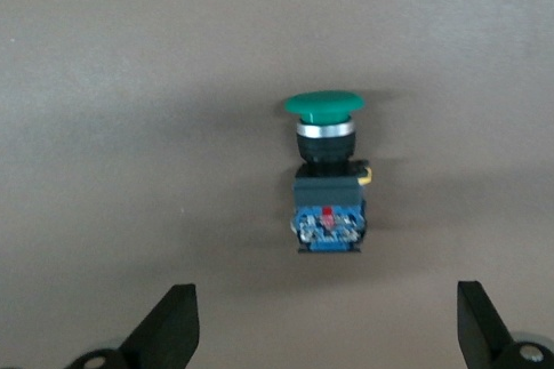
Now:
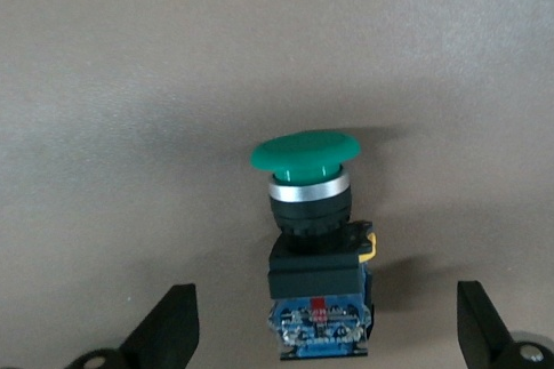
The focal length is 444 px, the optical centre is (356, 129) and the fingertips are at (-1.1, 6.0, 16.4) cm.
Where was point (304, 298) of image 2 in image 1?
[317, 207]
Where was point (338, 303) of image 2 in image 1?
[341, 212]
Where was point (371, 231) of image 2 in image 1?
[368, 166]
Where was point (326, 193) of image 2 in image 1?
[338, 132]
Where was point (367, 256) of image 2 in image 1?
[364, 180]
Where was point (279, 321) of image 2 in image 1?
[298, 223]
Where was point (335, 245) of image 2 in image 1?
[342, 170]
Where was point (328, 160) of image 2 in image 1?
[340, 109]
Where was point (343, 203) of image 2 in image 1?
[350, 142]
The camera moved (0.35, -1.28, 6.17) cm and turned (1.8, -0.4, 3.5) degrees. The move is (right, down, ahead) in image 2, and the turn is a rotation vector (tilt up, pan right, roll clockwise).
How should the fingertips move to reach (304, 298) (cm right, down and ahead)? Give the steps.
Match in image 1: (317, 207)
Lens distortion: small
Corrected for the turn = (317, 207) rotated by (-1.8, 0.4, -3.5) degrees = (325, 224)
Parallax in y = 224 - 298 = -74 px
Pixels from centre = 224 - 129 = 95 px
Depth = (focal length · move down - pixels from centre · move ahead) / parallax = (444 · (-1.28) - 95 · 6.17) / (-74) = (-568.32 - 586.15) / (-74) = -1154.47 / (-74) = 15.6 cm
Right of the camera = (x - centre x) · depth / focal length = (304 - 356) · 15.6 / 444 = -1.8 cm
Down from the camera = (y - centre y) · depth / focal length = (298 - 129) · 15.6 / 444 = 5.9 cm
From the fingertips = (right, down, depth) - fingertips = (-1.8, 5.9, 15.6) - (-1.1, 6.0, 16.4) = (-0.7, -0.1, -0.8) cm
Between the fingers? yes
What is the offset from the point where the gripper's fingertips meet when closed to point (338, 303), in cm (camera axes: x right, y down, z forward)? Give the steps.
Match in image 1: (341, 212)
Lens distortion: small
Corrected for the turn = (341, 212) rotated by (-1.8, 0.4, -3.5) degrees = (350, 227)
Parallax in y = 227 - 303 = -76 px
Pixels from centre = 227 - 129 = 98 px
Depth = (focal length · move down - pixels from centre · move ahead) / parallax = (444 · (-1.28) - 98 · 6.17) / (-76) = (-568.32 - 604.66) / (-76) = -1172.98 / (-76) = 15.4 cm
Right of the camera = (x - centre x) · depth / focal length = (338 - 356) · 15.4 / 444 = -0.6 cm
Down from the camera = (y - centre y) · depth / focal length = (303 - 129) · 15.4 / 444 = 6.0 cm
From the fingertips = (right, down, depth) - fingertips = (-0.6, 6.0, 15.4) - (-1.1, 6.0, 16.4) = (0.5, 0.0, -1.0) cm
Between the fingers? yes
